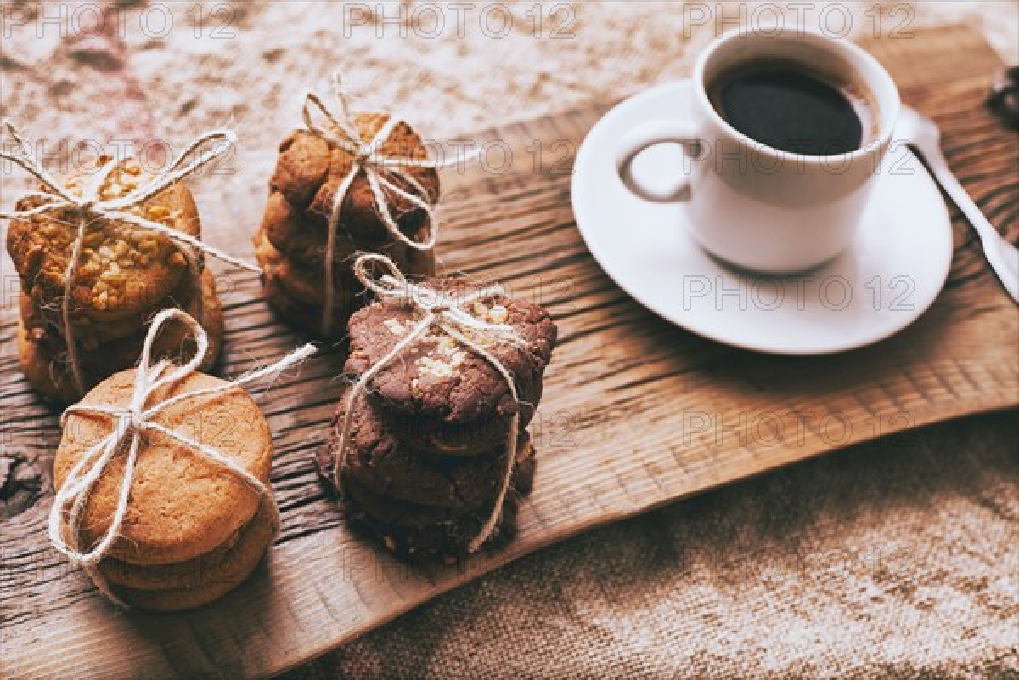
Prompt: Not the length, the width: how wide is the oatmeal cookie stack at pixel (439, 422)?
1) 11 cm 2) 6 cm
Response: 2) 6 cm

Prompt: What is the depth value of the white coffee cup?
1) 79 cm 2) 36 cm 3) 24 cm 4) 53 cm
Response: 4) 53 cm

Prompt: Of the white saucer and the round cookie at pixel (172, 471), which is a longer way from the camera?
1) the white saucer 2) the round cookie
Response: 1) the white saucer

Prompt: how wide would u say the round cookie at pixel (172, 471) is
1) 6 cm 2) 22 cm 3) 11 cm 4) 3 cm
Response: 1) 6 cm

Prompt: Checking: how far is the oatmeal cookie stack at pixel (439, 422) from my camera right now?
1) 86 cm 2) 46 cm 3) 13 cm 4) 24 cm
Response: 2) 46 cm

Prompt: Looking at the knotted twine at pixel (133, 444), how wide is it?
1) 33 cm 2) 14 cm 3) 21 cm 4) 9 cm
Response: 4) 9 cm

